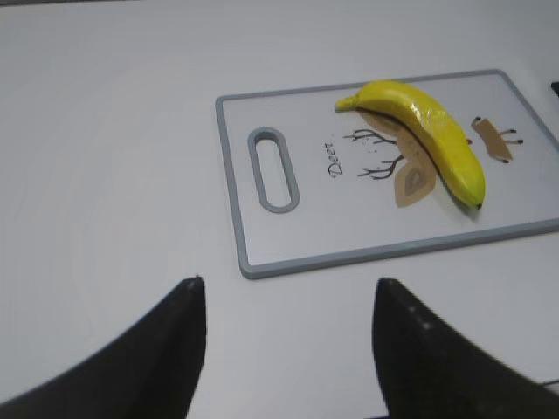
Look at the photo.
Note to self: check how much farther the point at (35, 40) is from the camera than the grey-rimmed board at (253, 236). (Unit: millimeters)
171 millimetres
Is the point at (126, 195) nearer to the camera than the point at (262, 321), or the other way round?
The point at (262, 321)
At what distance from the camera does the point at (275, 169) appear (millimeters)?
444 millimetres
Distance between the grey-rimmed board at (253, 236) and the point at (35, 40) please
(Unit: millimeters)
418 millimetres
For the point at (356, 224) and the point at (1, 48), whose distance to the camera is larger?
The point at (1, 48)
